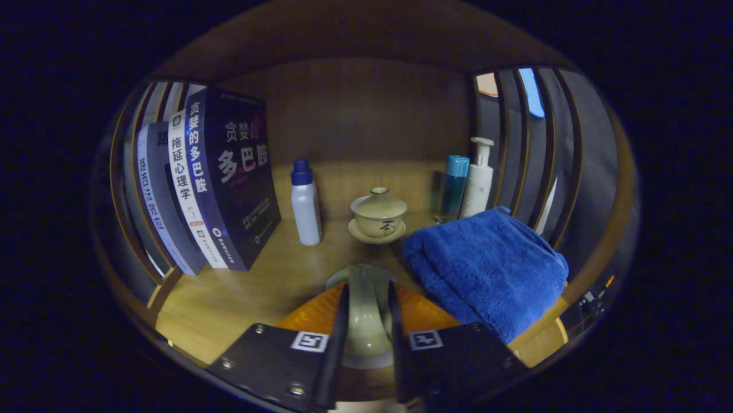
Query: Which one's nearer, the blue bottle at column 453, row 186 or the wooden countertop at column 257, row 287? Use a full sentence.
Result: Checking the blue bottle at column 453, row 186 against the wooden countertop at column 257, row 287, the one with less depth is the wooden countertop.
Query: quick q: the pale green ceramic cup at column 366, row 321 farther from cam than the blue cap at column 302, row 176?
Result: No.
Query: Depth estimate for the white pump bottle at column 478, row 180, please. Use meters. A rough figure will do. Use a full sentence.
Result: In this image, the depth of the white pump bottle at column 478, row 180 is roughly 0.27 meters.
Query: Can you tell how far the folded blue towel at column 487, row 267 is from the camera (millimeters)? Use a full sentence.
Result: The range from the camera to the folded blue towel at column 487, row 267 is 136 millimeters.
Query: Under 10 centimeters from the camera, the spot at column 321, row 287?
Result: No.
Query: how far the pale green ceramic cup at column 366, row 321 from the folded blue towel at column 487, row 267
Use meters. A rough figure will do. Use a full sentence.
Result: Measured point to point, the pale green ceramic cup at column 366, row 321 and the folded blue towel at column 487, row 267 are 0.11 meters apart.
